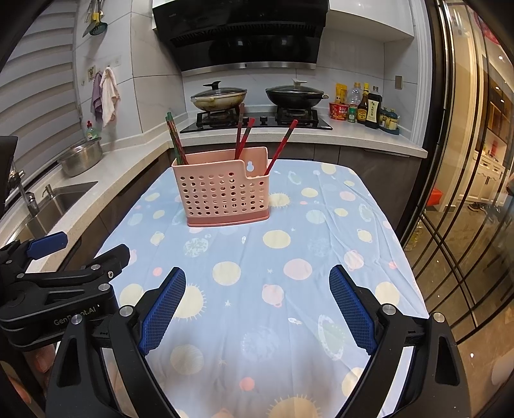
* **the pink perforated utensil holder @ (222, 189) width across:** 179 millimeters.
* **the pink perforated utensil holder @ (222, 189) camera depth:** 380 millimeters.
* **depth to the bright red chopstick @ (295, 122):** 340 millimeters.
